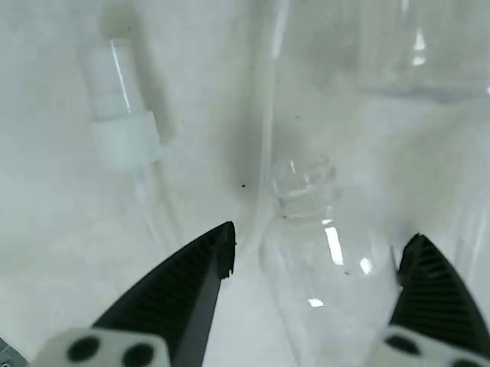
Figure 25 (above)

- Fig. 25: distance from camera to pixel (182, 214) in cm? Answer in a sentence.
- Pixel (182, 214) lies at roughly 14.2cm from the camera.
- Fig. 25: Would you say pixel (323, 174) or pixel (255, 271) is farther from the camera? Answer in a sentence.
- Of pixel (323, 174) and pixel (255, 271), the more distant from the viewpoint is pixel (255, 271).
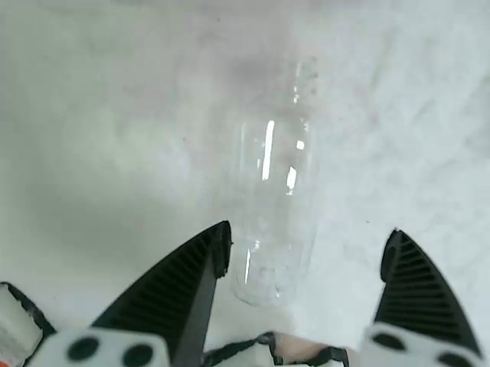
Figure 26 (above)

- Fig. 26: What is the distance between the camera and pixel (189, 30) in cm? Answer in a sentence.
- The range from the camera to pixel (189, 30) is 13.7cm.
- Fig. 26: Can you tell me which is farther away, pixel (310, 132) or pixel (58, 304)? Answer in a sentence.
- Comparing pixel (58, 304) and pixel (310, 132), the more distant object is pixel (58, 304).
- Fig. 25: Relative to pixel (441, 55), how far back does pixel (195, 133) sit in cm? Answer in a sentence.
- The additional distance from the camera to pixel (195, 133), beyond pixel (441, 55), is 2.8cm.
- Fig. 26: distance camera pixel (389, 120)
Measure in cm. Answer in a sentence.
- The distance between the lens and pixel (389, 120) is 15.5cm.
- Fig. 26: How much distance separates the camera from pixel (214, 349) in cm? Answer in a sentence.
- Seen from the camera, pixel (214, 349) lies at a depth of 24.1cm.
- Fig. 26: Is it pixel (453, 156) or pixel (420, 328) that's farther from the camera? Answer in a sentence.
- From the camera's viewpoint, the farther of pixel (453, 156) and pixel (420, 328) is pixel (453, 156).
